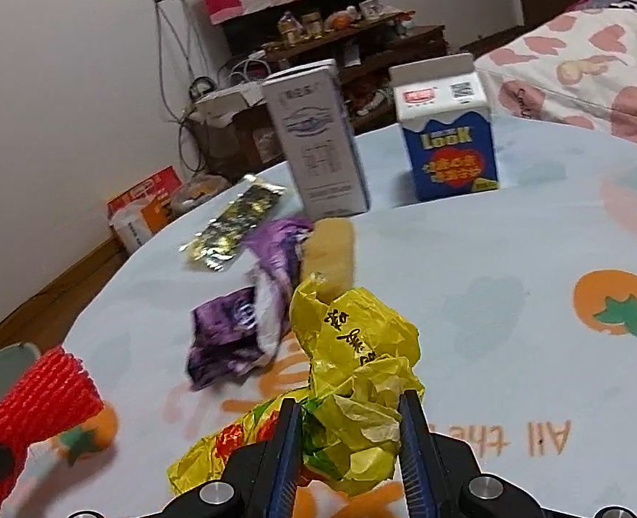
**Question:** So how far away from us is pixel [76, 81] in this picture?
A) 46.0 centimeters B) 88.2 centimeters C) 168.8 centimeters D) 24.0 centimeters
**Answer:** C) 168.8 centimeters

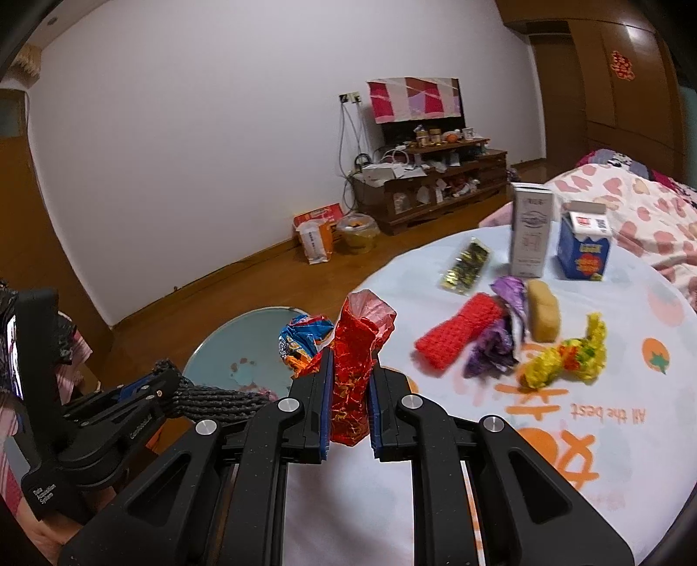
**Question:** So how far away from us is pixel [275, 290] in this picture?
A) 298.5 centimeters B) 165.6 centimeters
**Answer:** B) 165.6 centimeters

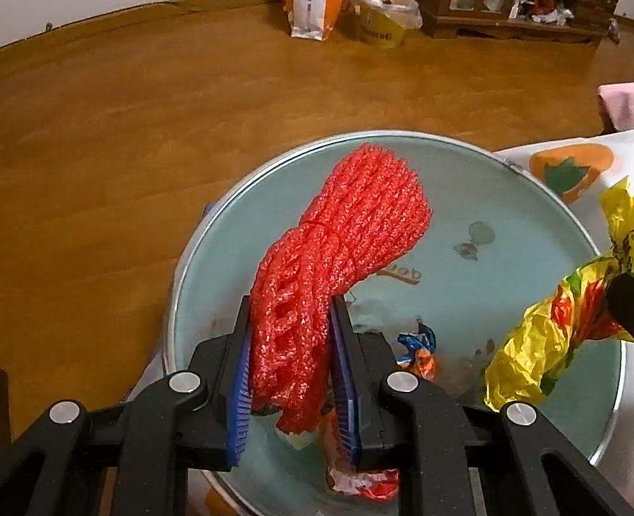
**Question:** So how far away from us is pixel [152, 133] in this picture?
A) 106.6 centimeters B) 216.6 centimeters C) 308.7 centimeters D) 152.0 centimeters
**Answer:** A) 106.6 centimeters

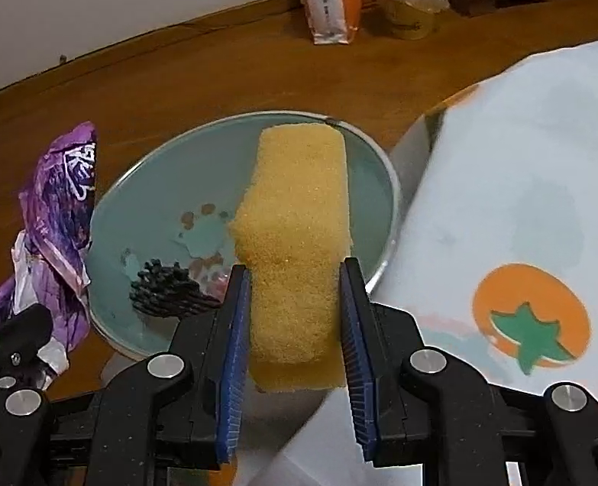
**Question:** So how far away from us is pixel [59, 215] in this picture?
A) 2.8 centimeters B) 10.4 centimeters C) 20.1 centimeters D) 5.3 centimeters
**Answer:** C) 20.1 centimeters

